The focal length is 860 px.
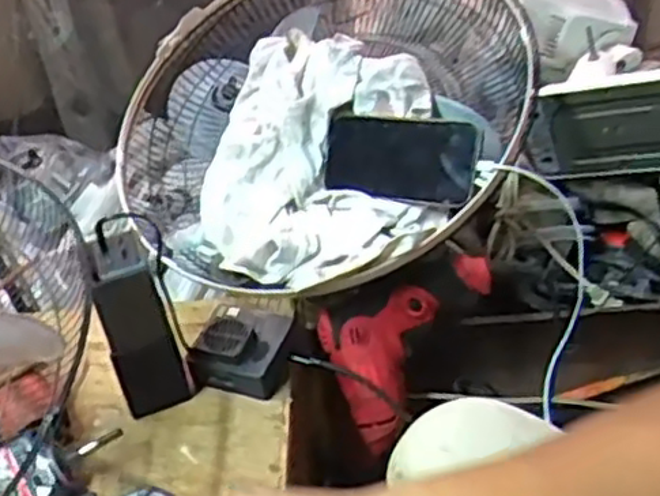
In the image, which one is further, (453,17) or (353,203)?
(453,17)

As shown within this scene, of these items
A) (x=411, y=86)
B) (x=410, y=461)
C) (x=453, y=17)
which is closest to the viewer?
(x=410, y=461)

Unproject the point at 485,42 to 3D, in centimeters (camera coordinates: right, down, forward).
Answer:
(16.9, -22.3, 94.3)

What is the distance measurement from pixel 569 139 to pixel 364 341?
0.31 m

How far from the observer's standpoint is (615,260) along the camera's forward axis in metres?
0.95

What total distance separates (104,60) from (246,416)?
2.581 ft

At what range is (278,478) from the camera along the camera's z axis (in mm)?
687

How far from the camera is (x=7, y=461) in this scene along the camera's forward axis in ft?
2.26

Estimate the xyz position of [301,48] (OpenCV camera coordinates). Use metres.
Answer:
(-0.030, -0.211, 0.914)

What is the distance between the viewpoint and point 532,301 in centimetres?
90.2

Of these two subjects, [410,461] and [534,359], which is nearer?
[410,461]

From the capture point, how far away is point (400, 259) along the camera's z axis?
30.01 inches

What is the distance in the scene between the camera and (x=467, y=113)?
834 mm

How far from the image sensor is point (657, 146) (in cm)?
87.6

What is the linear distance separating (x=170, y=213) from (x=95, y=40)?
40.8 centimetres

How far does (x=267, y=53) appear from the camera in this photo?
95.0cm

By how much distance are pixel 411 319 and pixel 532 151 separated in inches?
9.28

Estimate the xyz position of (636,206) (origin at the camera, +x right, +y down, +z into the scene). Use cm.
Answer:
(33.7, -4.6, 95.2)

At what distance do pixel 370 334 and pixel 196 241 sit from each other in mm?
200

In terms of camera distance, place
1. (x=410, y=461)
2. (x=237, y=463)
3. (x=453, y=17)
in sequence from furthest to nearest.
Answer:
(x=453, y=17), (x=237, y=463), (x=410, y=461)

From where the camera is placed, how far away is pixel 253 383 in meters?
0.74

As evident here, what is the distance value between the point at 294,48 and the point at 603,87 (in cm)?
32.1

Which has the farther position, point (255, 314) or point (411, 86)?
point (411, 86)
